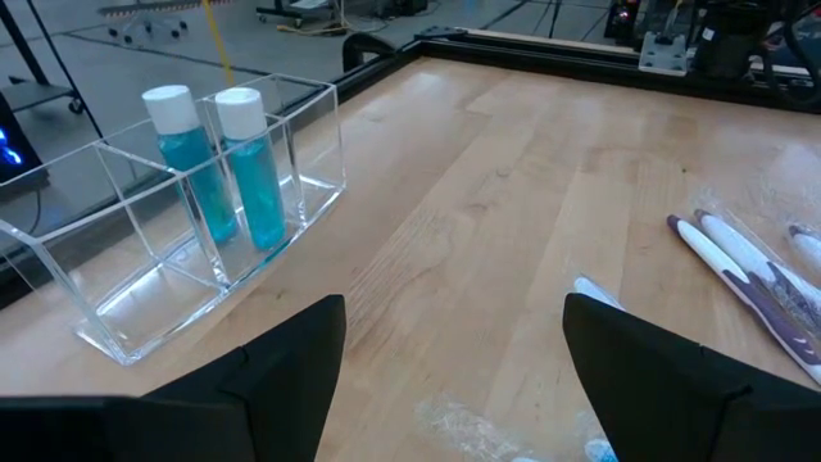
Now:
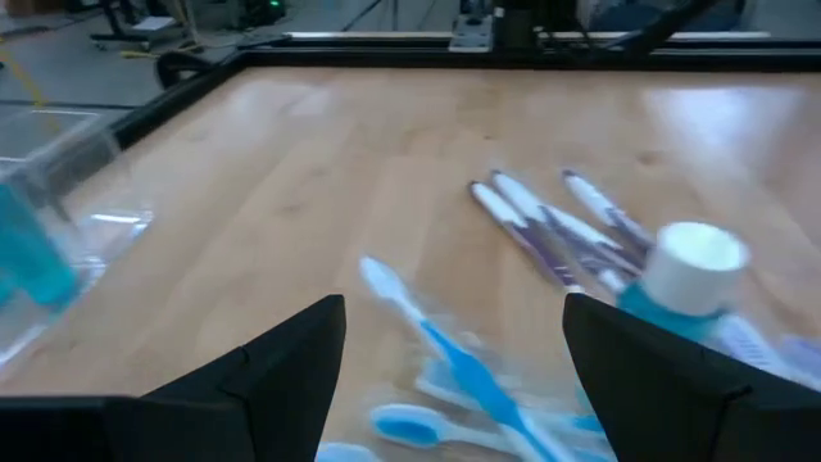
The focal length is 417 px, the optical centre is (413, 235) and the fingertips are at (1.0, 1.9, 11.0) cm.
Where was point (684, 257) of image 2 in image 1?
out of view
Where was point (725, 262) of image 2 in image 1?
out of view
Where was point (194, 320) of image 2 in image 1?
[388, 297]
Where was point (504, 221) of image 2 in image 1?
[720, 270]
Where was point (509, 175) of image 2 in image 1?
[720, 218]
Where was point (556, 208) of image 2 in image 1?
[785, 268]
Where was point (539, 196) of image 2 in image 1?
[762, 250]
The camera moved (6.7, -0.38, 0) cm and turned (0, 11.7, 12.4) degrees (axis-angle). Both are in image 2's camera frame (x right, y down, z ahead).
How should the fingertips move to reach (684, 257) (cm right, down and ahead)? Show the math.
Same point in image 1: out of view, so can't triangulate
Estimated depth ≈ 12.1 cm
Right of the camera = (x - centre x) · depth / focal length = (684 - 413) · 12.1 / 417 = 7.9 cm
Down from the camera = (y - centre y) · depth / focal length = (257 - 235) · 12.1 / 417 = 0.6 cm
From the fingertips = (right, down, depth) - fingertips = (7.9, 0.6, 12.1) - (1.0, 1.9, 11.0) = (6.9, -1.3, 1.1) cm
Would the fingertips close on that exact spot? no
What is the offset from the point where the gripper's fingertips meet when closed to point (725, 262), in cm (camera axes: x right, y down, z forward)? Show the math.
Same point in image 1: out of view, so can't triangulate
Estimated depth ≈ 11.8 cm
Right of the camera = (x - centre x) · depth / focal length = (725 - 413) · 11.8 / 417 = 8.8 cm
Down from the camera = (y - centre y) · depth / focal length = (262 - 235) · 11.8 / 417 = 0.8 cm
From the fingertips = (right, down, depth) - fingertips = (8.8, 0.8, 11.8) - (1.0, 1.9, 11.0) = (7.8, -1.1, 0.8) cm
Would the fingertips close on that exact spot? no
